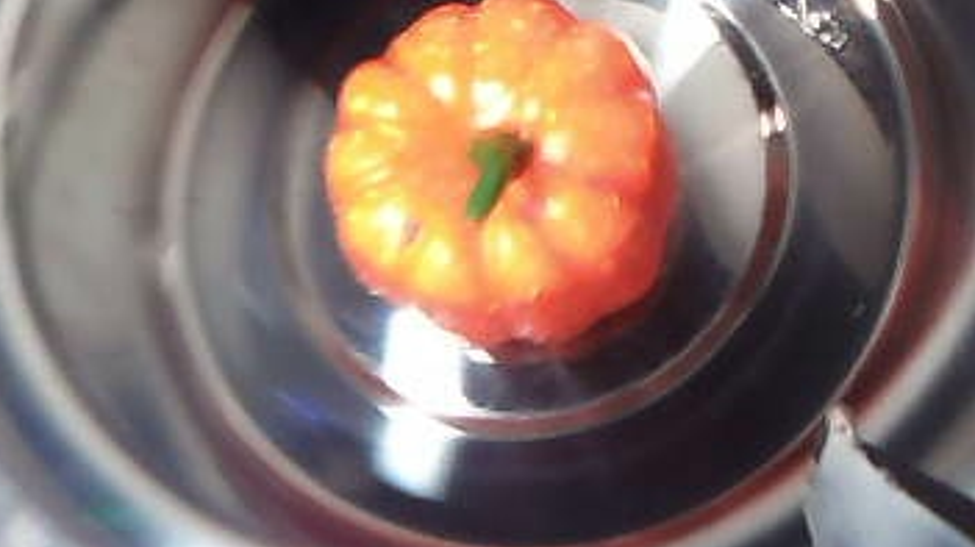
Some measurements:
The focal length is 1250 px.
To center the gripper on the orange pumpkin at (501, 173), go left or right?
Should be right.

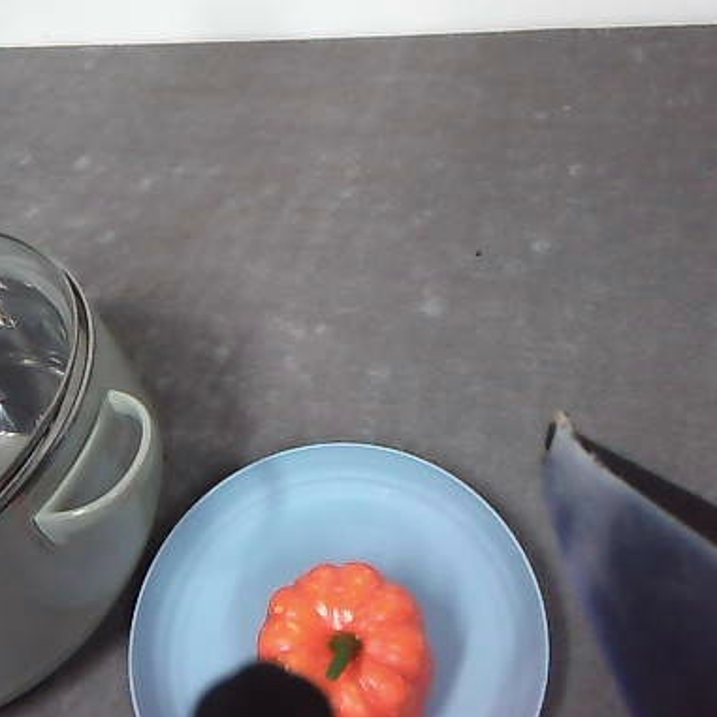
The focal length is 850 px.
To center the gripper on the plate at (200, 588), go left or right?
Should be left.

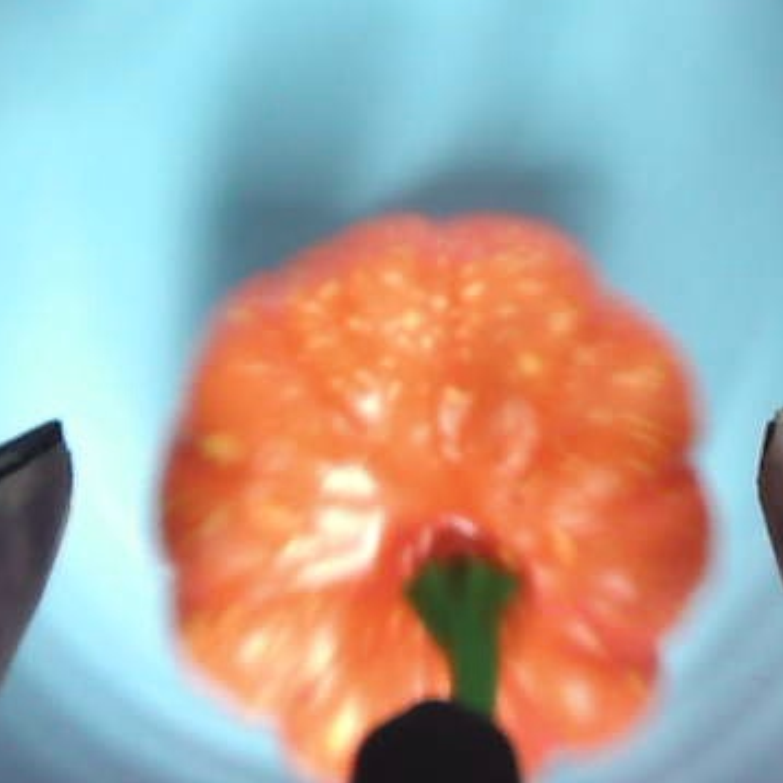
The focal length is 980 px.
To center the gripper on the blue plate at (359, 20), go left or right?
Should be left.

